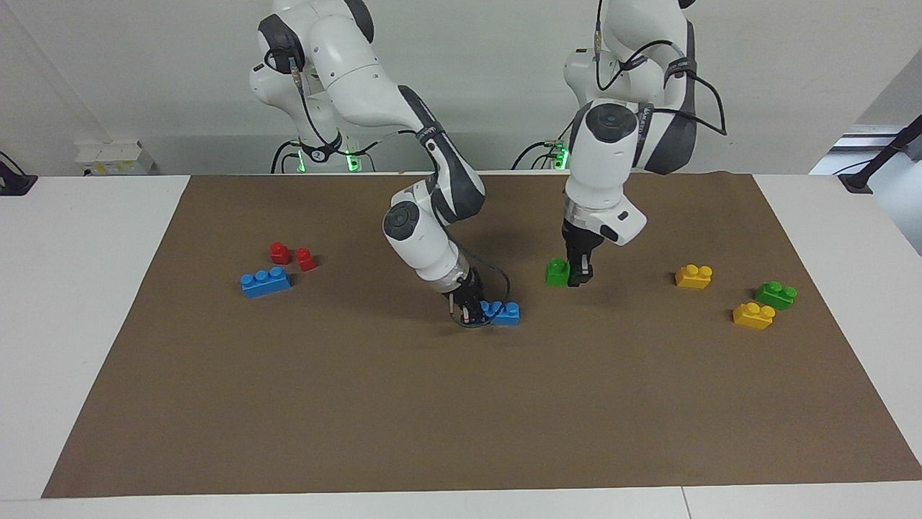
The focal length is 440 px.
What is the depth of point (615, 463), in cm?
81.0
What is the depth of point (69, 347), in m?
0.920
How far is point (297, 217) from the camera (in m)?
1.141
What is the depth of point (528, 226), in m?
1.136
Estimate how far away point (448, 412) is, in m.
0.860
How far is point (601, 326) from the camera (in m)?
0.975
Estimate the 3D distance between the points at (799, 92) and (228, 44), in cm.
223.4
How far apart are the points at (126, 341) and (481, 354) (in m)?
0.750
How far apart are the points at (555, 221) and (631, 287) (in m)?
0.256
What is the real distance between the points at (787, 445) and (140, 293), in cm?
138.0
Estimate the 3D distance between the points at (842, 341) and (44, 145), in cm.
279.6
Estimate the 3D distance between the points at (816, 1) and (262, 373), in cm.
208.3
